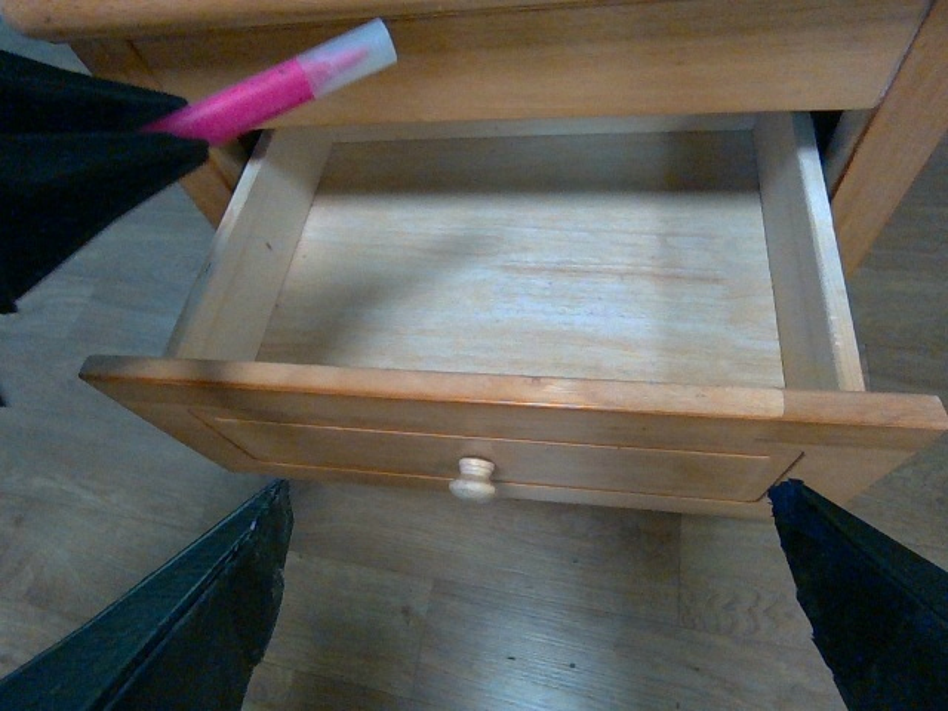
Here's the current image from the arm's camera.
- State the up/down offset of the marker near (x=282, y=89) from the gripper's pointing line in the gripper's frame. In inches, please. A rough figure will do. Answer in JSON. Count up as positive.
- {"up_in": 2}
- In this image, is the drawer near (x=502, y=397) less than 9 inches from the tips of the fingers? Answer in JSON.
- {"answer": true}
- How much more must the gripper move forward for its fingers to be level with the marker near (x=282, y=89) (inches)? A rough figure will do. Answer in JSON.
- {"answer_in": 6}
